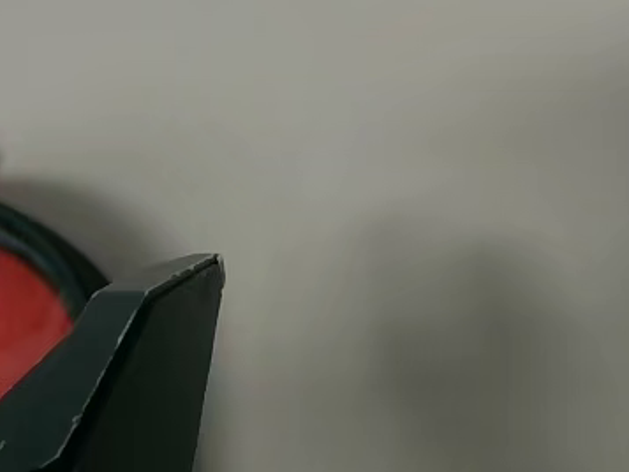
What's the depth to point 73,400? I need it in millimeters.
65 millimeters
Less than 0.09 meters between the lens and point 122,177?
no
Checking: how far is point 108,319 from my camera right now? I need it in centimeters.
7.4 centimeters
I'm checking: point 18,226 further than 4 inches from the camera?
yes
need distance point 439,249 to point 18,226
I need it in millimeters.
96 millimeters
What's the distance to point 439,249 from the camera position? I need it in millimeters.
154 millimeters
